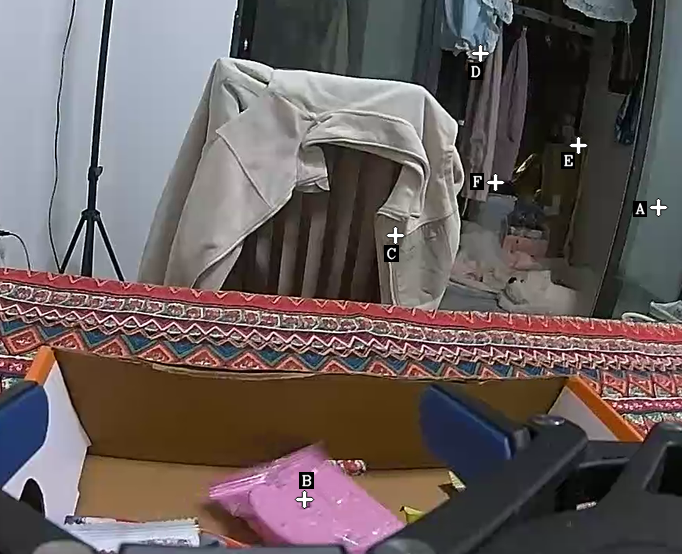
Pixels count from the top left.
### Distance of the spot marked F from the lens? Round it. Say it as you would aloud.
Three hundred thirty-eight centimetres.

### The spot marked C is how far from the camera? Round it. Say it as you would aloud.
One hundred fourteen centimetres.

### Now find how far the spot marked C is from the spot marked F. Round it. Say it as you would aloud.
Two hundred forty-three centimetres.

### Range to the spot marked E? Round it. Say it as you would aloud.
Three hundred seventy-four centimetres.

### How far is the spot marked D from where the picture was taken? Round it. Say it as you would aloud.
Two hundred forty-two centimetres.

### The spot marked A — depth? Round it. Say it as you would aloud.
Two hundred thirty-six centimetres.

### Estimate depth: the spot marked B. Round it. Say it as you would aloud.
Twenty-eight centimetres.

